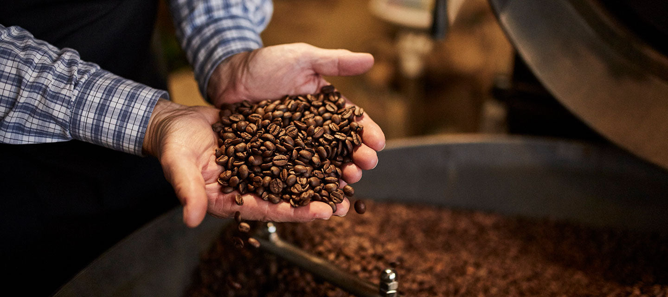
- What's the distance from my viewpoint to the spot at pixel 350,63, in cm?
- 49.3cm
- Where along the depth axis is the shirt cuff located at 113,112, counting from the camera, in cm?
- 43.9cm
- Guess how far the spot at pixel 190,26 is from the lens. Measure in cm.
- 56.4cm
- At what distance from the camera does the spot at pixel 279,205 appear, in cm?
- 41.5cm
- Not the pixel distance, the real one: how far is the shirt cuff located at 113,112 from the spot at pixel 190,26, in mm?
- 162mm
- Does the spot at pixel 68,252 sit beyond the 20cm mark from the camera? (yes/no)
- Yes
